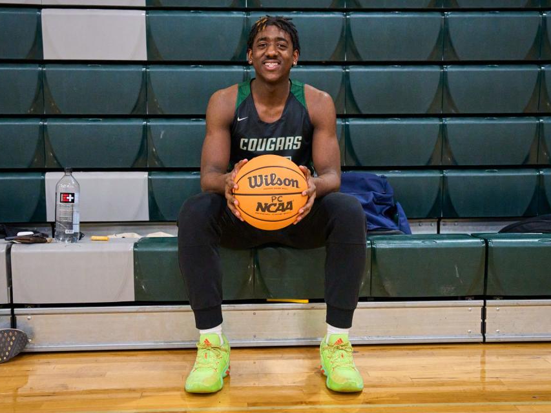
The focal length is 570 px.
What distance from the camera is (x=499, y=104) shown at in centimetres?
279

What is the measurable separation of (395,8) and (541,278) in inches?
56.5

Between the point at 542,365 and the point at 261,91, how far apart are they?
1370 millimetres

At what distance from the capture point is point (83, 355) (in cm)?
203

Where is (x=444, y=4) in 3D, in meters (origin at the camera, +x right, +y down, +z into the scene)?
(0.82, -0.98, 2.77)

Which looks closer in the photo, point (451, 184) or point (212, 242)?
point (212, 242)

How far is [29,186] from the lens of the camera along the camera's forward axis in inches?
102

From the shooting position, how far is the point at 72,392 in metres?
1.71

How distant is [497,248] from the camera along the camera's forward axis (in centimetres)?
215

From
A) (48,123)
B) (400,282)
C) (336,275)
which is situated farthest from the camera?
(48,123)

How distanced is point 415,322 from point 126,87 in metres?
1.66

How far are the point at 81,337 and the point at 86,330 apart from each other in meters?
0.04

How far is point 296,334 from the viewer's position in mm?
2114

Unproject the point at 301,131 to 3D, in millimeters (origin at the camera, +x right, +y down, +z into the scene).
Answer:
(93, -270, 2052)

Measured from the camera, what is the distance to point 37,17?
2580 mm

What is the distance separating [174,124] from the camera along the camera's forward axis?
8.76 feet

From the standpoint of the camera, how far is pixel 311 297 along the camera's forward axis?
6.87 ft

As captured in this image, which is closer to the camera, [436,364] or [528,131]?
[436,364]

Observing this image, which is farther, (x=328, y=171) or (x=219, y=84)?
(x=219, y=84)

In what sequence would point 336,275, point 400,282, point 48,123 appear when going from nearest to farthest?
point 336,275 → point 400,282 → point 48,123

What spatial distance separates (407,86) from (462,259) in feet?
3.26

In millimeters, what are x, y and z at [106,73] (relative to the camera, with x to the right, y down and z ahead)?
(-792, -625, 2631)

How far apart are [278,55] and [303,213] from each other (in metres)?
0.61
